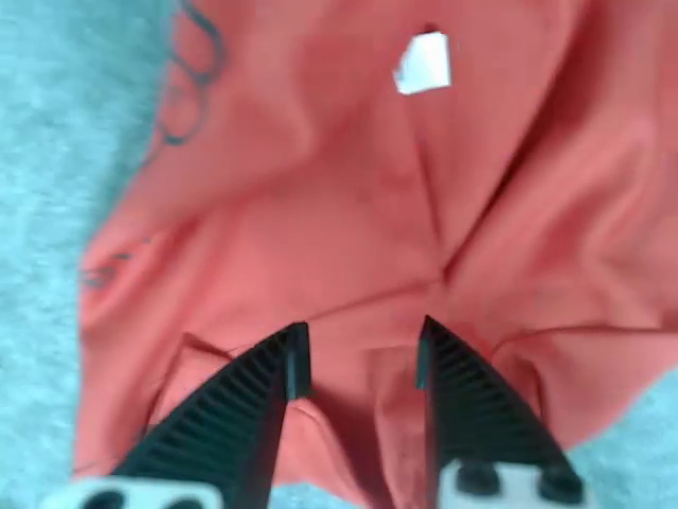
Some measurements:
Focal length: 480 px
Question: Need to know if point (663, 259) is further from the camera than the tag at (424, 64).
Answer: Yep

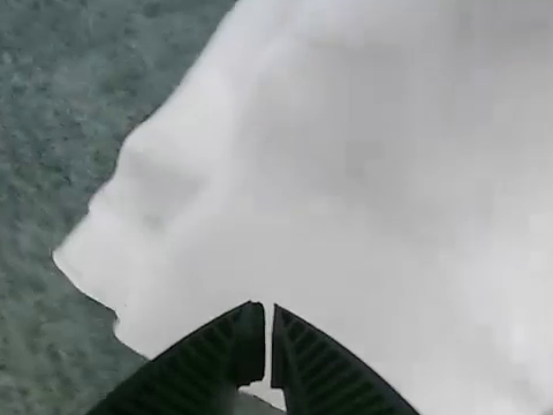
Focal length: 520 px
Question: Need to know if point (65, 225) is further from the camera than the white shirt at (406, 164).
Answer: Yep

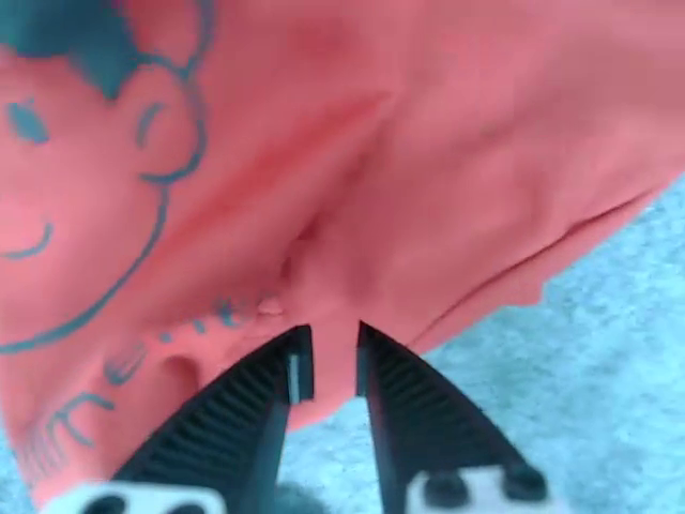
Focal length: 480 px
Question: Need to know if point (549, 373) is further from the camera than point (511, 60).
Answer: Yep

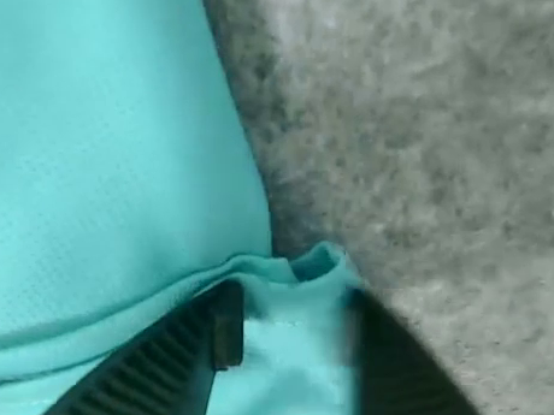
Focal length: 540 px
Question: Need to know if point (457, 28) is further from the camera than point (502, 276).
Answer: Nope

